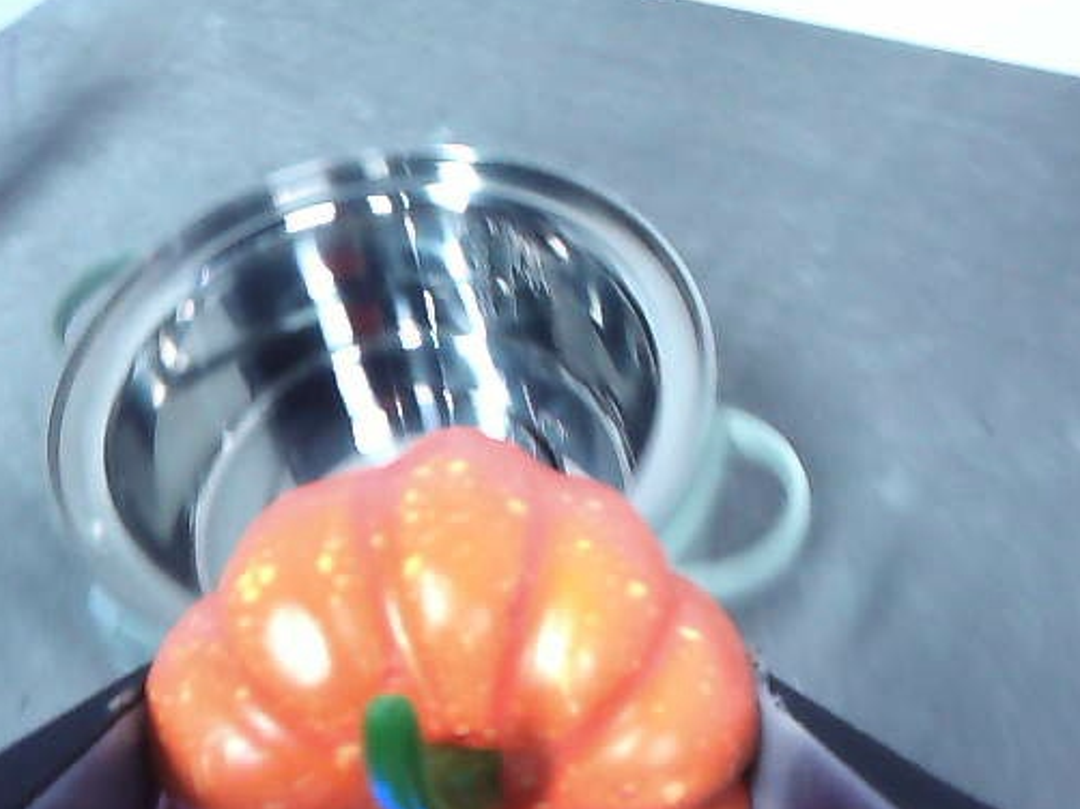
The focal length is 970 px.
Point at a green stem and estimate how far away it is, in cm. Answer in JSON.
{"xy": [431, 790], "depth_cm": 9.1}
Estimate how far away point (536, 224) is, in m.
0.402
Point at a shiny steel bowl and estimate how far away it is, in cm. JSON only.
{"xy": [371, 302], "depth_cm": 45.1}
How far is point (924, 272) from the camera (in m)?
0.528
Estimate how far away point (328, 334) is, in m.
0.457
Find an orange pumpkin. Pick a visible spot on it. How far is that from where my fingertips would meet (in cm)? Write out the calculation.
Where the fingertips would meet: at (450, 689), depth ≈ 13.4 cm
Orange pumpkin: at (450, 646), depth ≈ 9.6 cm
Ahead = object depth - fingertip depth = 9.6 - 13.4 = -3.8 cm
Right of the fingertips ≈ 0.0 cm
Down from the fingertips ≈ -1.2 cm
Straight-line distance = √(ahead² + right² + down²) = √((-3.8)² + 0.0² + (-1.2)²) = 4.0 cm
